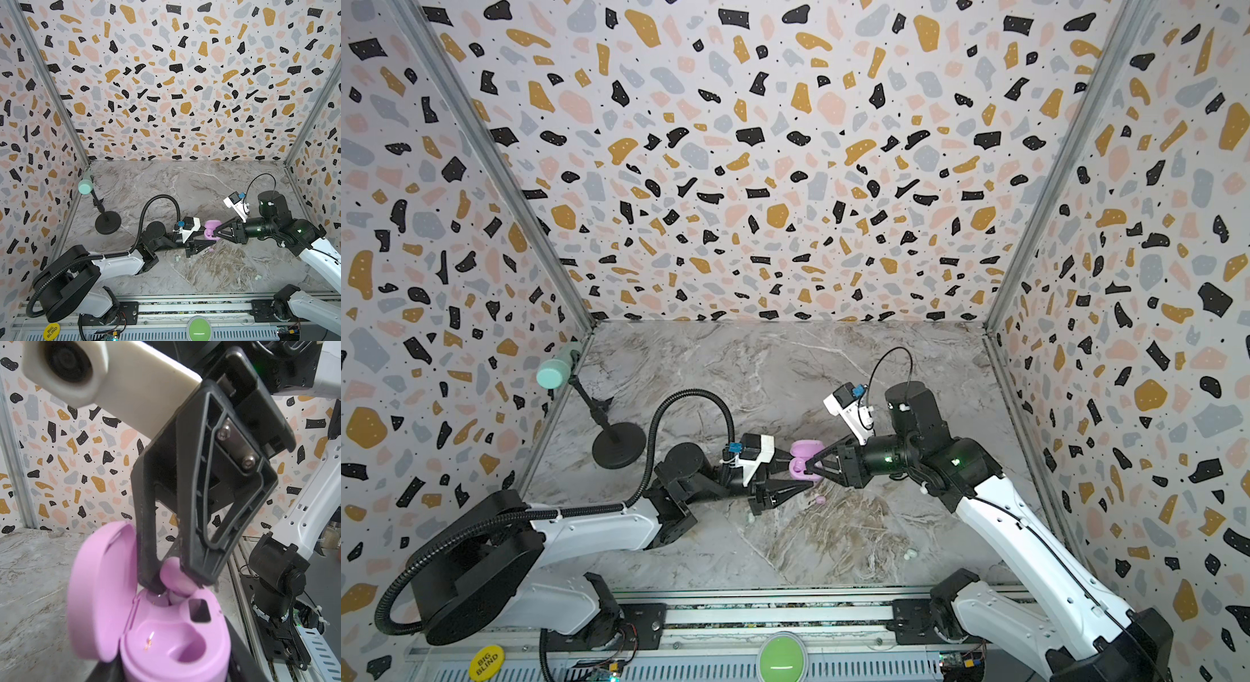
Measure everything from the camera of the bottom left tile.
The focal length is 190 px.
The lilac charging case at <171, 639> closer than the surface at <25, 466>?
Yep.
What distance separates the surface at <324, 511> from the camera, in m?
0.301 m.
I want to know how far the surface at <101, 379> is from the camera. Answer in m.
0.100 m.
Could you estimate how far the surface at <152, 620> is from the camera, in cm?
7.2 cm.
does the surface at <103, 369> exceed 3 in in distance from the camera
Yep.
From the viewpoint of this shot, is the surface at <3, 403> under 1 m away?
Yep.
